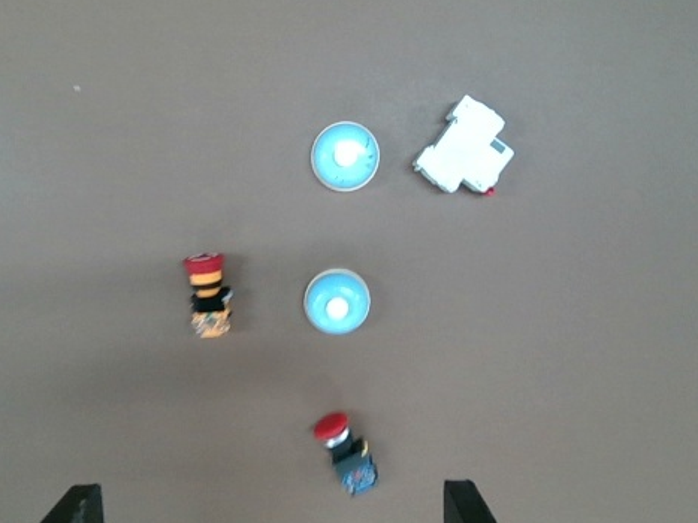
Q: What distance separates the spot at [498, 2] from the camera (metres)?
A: 0.541m, roughly.
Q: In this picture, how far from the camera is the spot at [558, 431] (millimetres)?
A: 599mm from the camera.
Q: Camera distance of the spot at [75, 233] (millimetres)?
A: Depth: 558mm.
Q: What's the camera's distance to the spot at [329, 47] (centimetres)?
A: Estimated at 54.3cm.
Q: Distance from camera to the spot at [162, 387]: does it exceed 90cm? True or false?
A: False.
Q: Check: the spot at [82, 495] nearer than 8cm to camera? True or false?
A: False.
